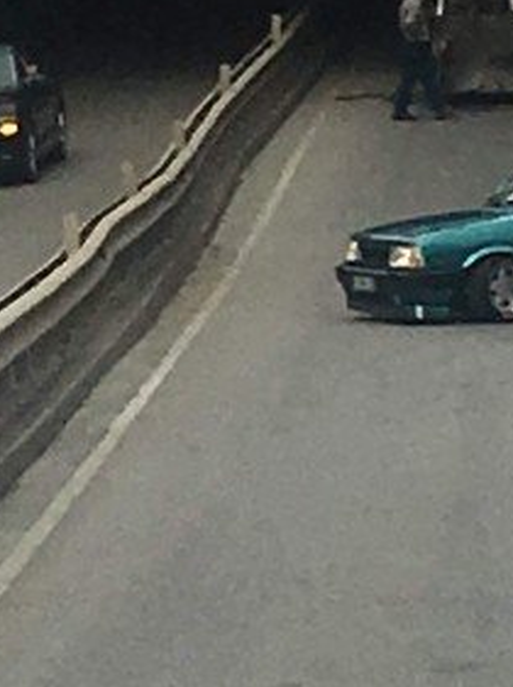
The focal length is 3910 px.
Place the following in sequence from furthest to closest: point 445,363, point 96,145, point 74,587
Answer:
point 96,145
point 445,363
point 74,587

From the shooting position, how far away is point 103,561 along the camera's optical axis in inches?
678

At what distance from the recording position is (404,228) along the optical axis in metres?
28.9

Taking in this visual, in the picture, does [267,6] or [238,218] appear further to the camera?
[267,6]

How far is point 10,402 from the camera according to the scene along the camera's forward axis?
70.0 ft

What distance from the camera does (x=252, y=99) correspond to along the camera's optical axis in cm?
4187

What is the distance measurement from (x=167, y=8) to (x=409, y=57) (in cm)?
1398

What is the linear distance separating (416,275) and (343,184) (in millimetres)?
10497

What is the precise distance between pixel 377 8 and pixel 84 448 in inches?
1373

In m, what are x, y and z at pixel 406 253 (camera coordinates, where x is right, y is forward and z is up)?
(1.09, 28.47, 0.66)

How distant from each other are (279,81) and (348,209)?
797cm

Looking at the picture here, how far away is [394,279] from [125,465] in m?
7.85

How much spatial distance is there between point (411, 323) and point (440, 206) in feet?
26.5

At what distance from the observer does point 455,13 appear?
45.9m

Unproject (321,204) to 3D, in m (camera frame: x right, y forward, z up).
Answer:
(0.62, 37.44, 1.33)

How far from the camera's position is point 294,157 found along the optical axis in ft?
135

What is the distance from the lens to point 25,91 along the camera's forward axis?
133 ft

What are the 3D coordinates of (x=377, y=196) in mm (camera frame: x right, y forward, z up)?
(1168, 37744, 1415)

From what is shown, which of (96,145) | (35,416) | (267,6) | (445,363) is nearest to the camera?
(35,416)

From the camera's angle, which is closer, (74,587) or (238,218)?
(74,587)

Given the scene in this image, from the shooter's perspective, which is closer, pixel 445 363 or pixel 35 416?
pixel 35 416

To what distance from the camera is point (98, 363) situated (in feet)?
82.9

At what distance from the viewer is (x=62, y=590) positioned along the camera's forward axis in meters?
16.4
